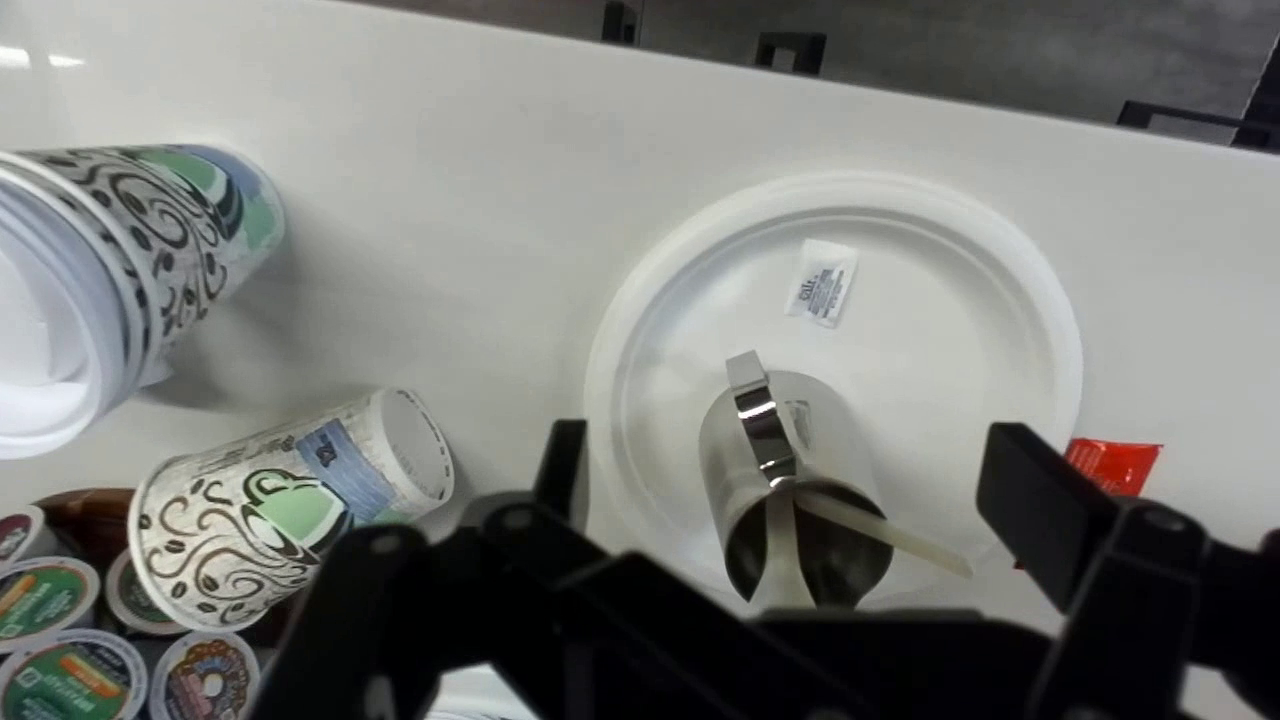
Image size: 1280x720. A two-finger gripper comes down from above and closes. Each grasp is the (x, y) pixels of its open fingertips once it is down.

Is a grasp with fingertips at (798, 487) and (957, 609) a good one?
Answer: No

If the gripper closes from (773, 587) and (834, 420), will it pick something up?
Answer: Yes

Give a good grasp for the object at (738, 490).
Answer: [[706, 529], [927, 461]]

